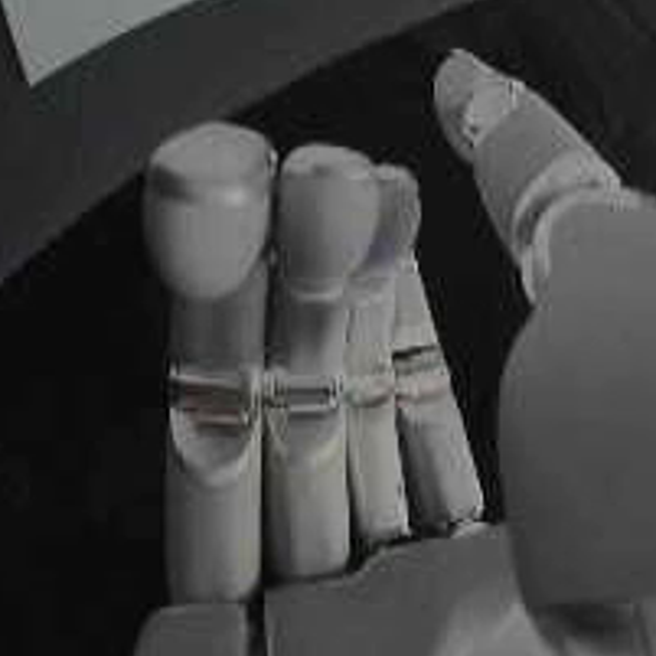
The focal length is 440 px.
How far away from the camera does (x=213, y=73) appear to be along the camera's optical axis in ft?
0.862

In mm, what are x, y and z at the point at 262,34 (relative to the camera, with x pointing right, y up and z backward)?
(-50, 146, -262)

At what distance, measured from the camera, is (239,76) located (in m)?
0.284

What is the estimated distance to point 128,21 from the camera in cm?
17.5

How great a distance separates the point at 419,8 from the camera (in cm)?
35.2

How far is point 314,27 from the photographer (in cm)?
29.1

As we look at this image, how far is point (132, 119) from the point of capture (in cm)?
24.6

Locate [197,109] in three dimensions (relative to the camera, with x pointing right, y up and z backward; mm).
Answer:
(-92, 110, -280)

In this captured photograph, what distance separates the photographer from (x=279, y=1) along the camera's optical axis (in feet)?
0.807

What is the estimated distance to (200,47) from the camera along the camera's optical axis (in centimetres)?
23.7

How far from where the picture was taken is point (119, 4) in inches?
6.50
